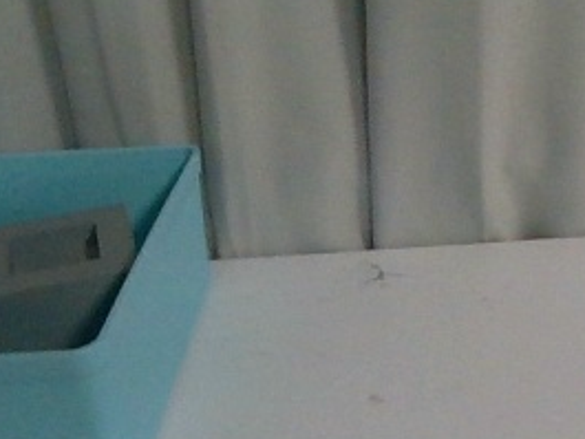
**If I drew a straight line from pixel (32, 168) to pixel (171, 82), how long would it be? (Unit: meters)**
0.112 m.

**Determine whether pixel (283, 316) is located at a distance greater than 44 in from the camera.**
No.

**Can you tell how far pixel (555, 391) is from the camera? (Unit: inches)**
20.1 in.

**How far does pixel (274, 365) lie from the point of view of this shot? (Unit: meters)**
0.566 m.

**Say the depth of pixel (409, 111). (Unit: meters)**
0.614 m.

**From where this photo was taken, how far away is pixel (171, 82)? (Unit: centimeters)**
61.3 cm.

